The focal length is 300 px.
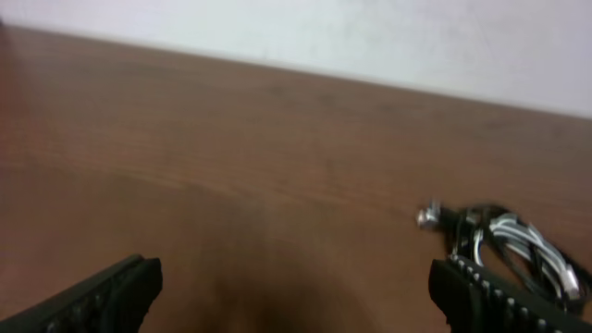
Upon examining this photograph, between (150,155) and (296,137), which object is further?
(296,137)

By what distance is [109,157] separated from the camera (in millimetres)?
334

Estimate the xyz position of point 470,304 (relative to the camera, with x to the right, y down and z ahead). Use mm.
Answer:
(43, 34, 74)

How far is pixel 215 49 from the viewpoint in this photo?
573mm

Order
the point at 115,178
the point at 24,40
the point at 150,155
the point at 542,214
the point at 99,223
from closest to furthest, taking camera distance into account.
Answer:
the point at 99,223 → the point at 115,178 → the point at 150,155 → the point at 542,214 → the point at 24,40

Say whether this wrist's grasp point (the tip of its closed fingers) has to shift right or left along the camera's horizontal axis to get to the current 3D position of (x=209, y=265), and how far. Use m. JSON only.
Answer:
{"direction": "left", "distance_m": 0.075}

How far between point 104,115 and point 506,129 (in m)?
0.646

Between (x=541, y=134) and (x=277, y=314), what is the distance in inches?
22.80

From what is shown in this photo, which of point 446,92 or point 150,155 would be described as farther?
point 446,92

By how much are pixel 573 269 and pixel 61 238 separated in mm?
468

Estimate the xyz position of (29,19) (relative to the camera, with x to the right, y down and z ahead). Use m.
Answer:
(-0.500, -0.274, 0.553)

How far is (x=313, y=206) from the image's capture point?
12.81 inches

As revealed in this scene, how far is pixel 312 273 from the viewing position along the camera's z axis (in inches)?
10.43

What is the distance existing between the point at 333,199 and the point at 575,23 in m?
0.568

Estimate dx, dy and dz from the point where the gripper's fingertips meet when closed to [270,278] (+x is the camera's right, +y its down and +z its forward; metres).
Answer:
(-0.023, 0.061, 0.160)

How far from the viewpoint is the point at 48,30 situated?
0.562 metres

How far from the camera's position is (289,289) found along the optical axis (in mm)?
251

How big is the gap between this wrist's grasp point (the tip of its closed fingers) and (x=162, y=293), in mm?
185

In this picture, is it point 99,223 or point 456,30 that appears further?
point 456,30

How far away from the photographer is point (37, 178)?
0.974ft

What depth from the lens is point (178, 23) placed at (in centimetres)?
54.6

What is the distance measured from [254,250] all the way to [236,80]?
345 millimetres

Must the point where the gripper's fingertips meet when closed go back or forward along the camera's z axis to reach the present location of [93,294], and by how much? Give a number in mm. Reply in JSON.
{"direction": "back", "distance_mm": 28}

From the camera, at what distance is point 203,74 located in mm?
520

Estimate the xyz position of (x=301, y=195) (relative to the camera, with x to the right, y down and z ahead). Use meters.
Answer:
(0.003, 0.032, 0.335)

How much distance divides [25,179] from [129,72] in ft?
0.838

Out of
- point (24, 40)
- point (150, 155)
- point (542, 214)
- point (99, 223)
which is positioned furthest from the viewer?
point (24, 40)
